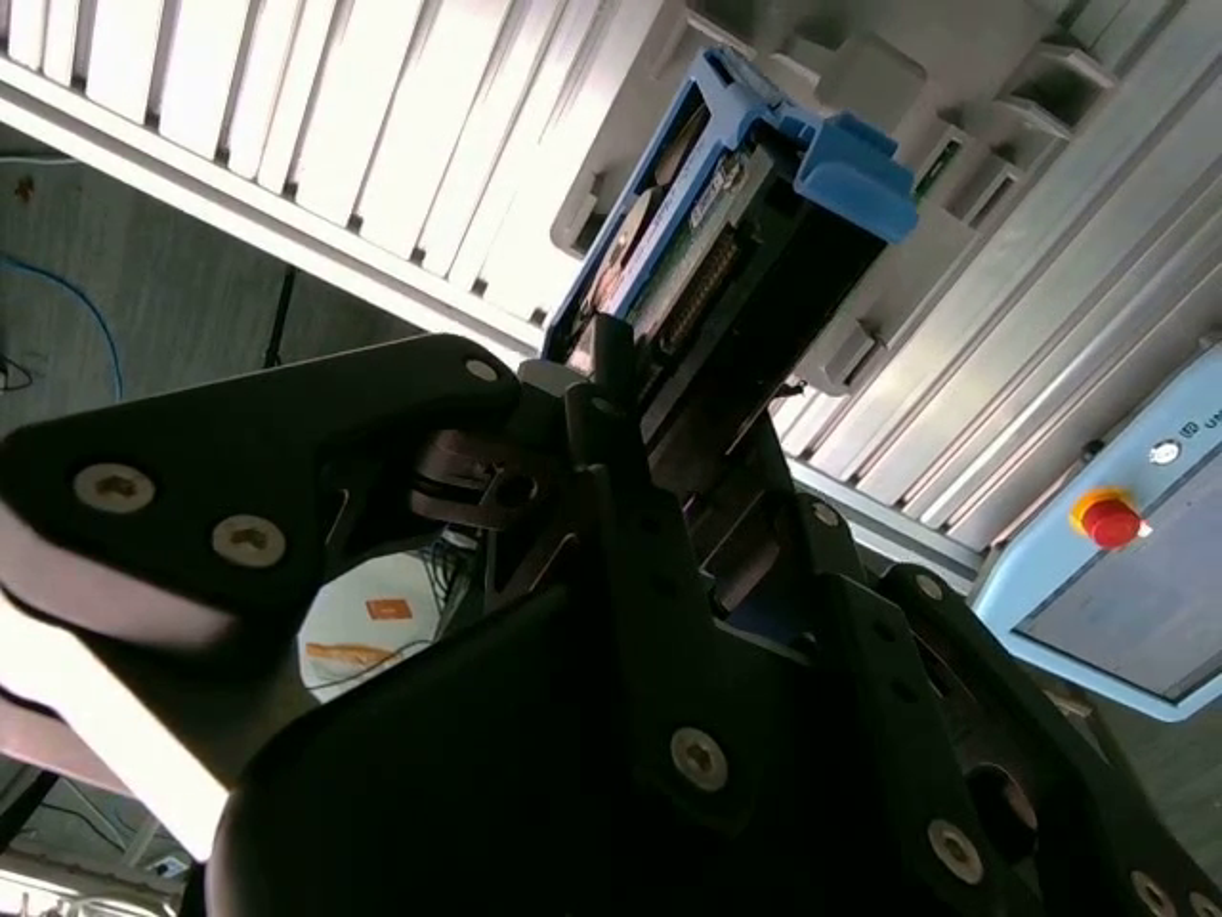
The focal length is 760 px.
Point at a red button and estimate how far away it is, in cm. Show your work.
Location: (1110, 524)
Endpoints: (1099, 503), (1125, 543)
Span in pixels = sqrt((1125 - 1099)^2 + (543 - 503)^2) = 48 px
Real span ≈ 2.8 cm
Depth = focal length * real span / span in pixels = 760 * 2.8 / 48 = 44.3 cm
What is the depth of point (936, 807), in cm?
7.3
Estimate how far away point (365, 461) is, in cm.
9.8
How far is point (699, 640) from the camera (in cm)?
8.2
